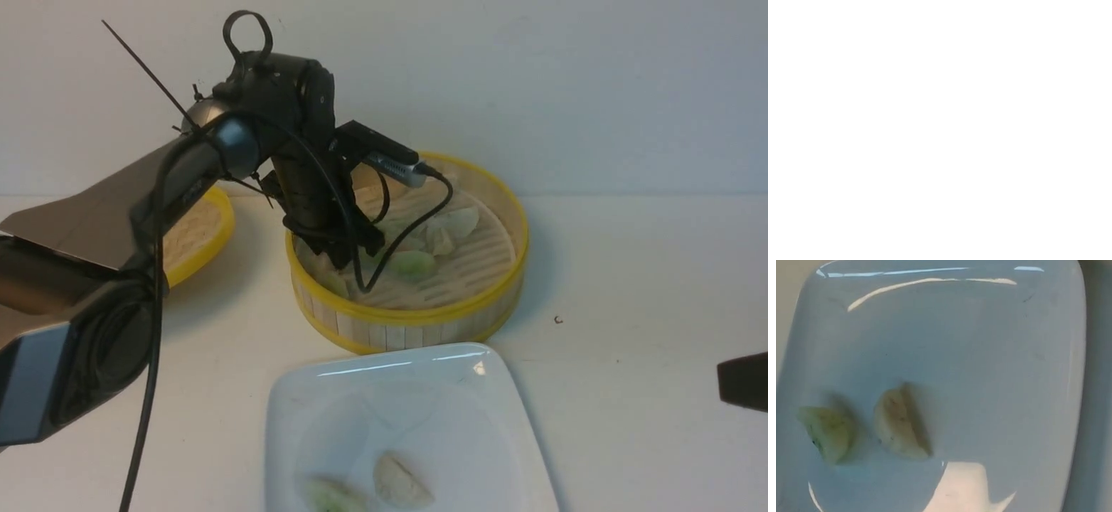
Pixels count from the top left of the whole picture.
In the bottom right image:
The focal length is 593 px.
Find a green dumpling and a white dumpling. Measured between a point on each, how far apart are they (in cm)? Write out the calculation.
Green dumpling: at (827, 432), depth: about 41.1 cm
White dumpling: at (899, 422), depth: about 39.2 cm
Offset across the image: about 5.2 cm
Depth offset = 41.1 - 39.2 = 1.9 cm
Straight-line distance = sqrt(offset across the image^2 + depth offset^2) = sqrt(5.2^2 + 1.9^2) = 5.5 cm
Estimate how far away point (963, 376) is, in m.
0.399
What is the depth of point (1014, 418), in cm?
37.3
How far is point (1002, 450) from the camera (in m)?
0.371
